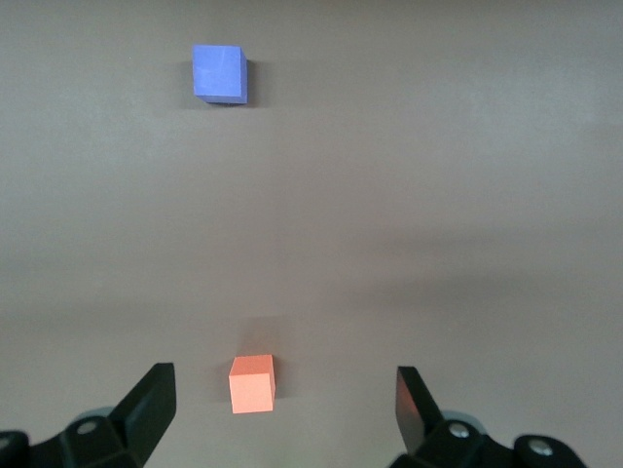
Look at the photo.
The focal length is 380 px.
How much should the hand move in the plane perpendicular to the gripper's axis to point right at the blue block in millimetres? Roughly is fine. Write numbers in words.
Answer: One hundred four millimetres to the left, two hundred thirty-five millimetres up
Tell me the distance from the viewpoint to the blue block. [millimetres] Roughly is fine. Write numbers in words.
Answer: Four hundred seventy millimetres
